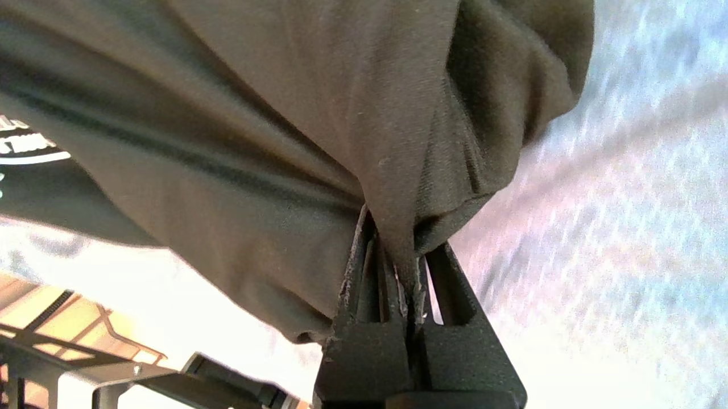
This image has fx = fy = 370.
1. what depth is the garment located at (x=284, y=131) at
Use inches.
Its depth is about 6.0 inches.
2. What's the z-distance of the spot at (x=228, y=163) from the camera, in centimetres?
I'd estimate 16.4 centimetres.
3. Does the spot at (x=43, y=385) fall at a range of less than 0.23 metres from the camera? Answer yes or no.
no
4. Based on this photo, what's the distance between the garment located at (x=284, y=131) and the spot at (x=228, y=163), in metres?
Around 0.032 metres, point to point.
